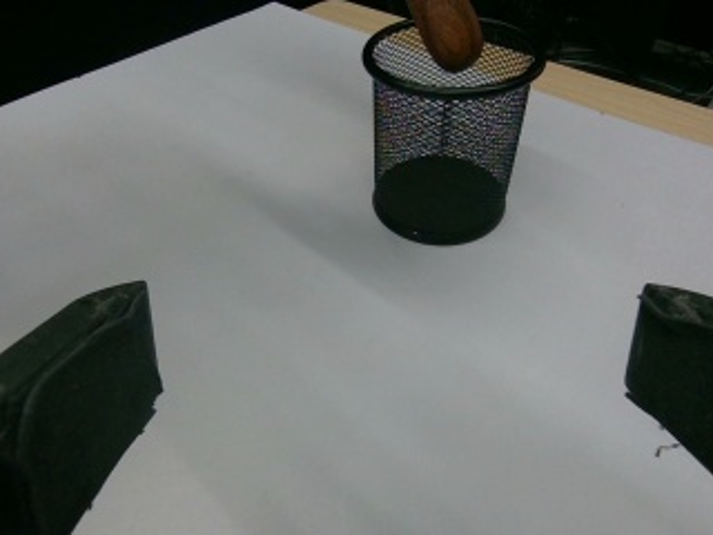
Operator: Give me the range from the camera to the point at (x=575, y=500).
Robot: about 188 millimetres
Operator: At which pixel can you see the cup, and how far away, in millimeters?
Robot: (x=446, y=134), 232 millimetres
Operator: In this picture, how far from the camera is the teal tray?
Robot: I can't tell, because I don't see any teal tray.
